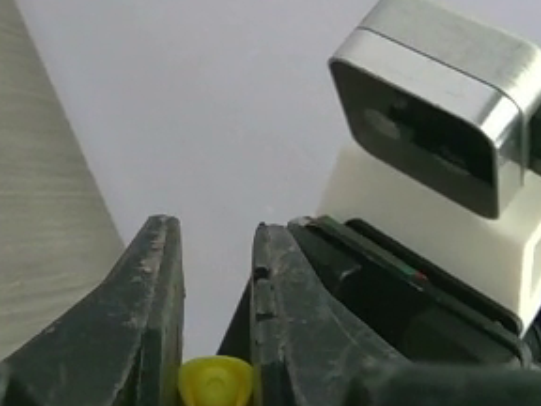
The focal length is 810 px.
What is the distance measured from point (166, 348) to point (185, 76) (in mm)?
676

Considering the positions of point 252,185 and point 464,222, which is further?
point 252,185

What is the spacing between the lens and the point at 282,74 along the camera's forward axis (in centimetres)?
73.0

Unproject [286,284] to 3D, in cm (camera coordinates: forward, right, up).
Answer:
(11.0, 0.2, -1.1)

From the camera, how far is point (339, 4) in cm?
71.8

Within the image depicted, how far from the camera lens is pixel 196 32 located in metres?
0.753

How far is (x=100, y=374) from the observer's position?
7.9 centimetres

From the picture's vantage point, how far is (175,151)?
75.4 cm

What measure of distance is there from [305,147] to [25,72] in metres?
0.263

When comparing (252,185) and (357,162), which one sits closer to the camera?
(357,162)

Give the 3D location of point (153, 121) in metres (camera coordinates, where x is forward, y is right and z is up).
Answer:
(0.762, -0.112, 0.078)

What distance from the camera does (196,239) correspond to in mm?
746

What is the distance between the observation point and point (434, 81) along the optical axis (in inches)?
6.48

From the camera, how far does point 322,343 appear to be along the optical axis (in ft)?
0.296

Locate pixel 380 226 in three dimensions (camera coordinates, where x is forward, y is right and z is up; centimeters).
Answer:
(20.1, 2.6, -0.5)

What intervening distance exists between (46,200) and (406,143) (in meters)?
0.520

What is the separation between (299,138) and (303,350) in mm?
640

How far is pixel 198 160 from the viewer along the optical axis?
0.748m

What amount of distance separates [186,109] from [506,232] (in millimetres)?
592
